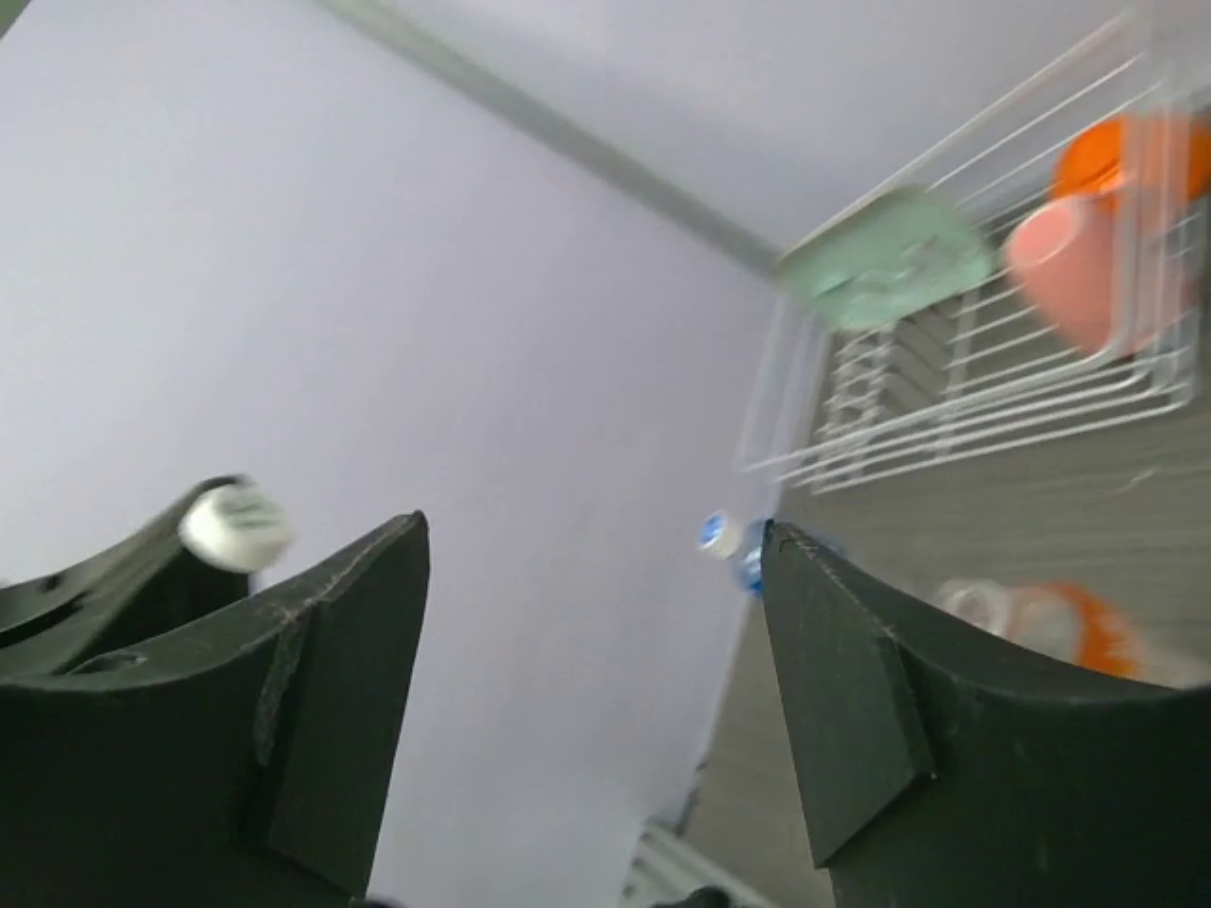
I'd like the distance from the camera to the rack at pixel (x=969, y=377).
26.6 inches

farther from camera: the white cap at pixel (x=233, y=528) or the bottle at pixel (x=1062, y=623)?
the bottle

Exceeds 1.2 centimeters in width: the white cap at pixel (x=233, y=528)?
yes

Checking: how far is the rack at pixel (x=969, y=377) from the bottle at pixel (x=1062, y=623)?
14.3 inches

